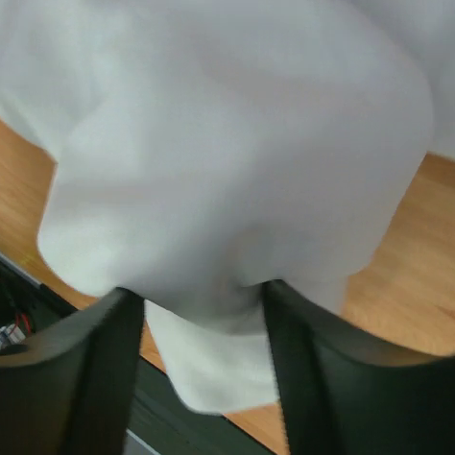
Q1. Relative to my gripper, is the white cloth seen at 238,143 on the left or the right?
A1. right

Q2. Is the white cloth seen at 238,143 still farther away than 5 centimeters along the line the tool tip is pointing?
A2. no

